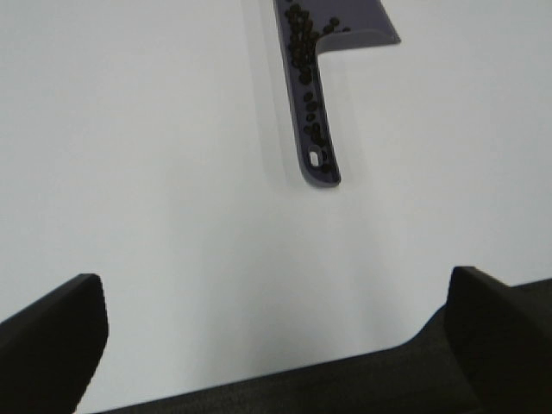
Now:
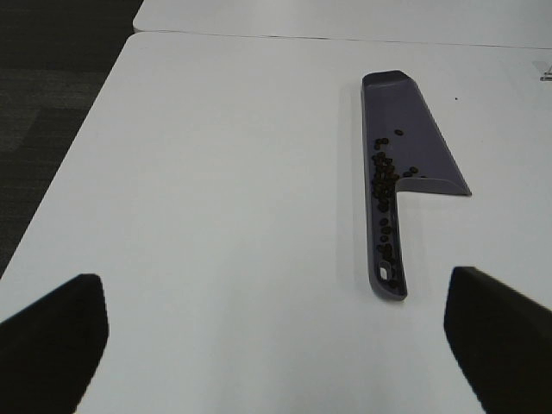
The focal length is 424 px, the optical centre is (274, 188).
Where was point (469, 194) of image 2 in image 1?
[398, 41]
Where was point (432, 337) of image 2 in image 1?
[370, 216]
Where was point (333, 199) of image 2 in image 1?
[246, 79]
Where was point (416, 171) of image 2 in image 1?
[337, 22]
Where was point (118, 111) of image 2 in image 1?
out of view
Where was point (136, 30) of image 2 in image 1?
out of view
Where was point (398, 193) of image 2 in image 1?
[320, 56]
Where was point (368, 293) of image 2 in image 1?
[300, 183]
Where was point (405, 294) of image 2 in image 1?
[339, 179]
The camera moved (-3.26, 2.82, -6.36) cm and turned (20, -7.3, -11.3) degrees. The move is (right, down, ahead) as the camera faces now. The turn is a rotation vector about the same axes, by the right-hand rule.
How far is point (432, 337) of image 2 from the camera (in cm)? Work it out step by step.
In image 1: (370, 216)
Lens distortion: small
Corrected for the turn = (370, 216) rotated by (-20, 7.3, 11.3) degrees = (417, 406)
Parallax in y = 406 - 337 = 69 px
Pixels from centre = 406 - 188 = 218 px
Depth = (focal length · move down - pixels from centre · move ahead) / parallax = (424 · 2.82 - 218 · (-6.36)) / 69 = (1195.68 - (-1386.48)) / 69 = 2582.16 / 69 = 37.4 cm
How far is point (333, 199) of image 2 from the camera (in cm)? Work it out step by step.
In image 1: (246, 79)
Lens distortion: small
Corrected for the turn = (246, 79) rotated by (-20, 7.3, 11.3) degrees = (307, 231)
Parallax in y = 231 - 199 = 32 px
Pixels from centre = 231 - 188 = 43 px
Depth = (focal length · move down - pixels from centre · move ahead) / parallax = (424 · 2.82 - 43 · (-6.36)) / 32 = (1195.68 - (-273.48)) / 32 = 1469.16 / 32 = 45.9 cm
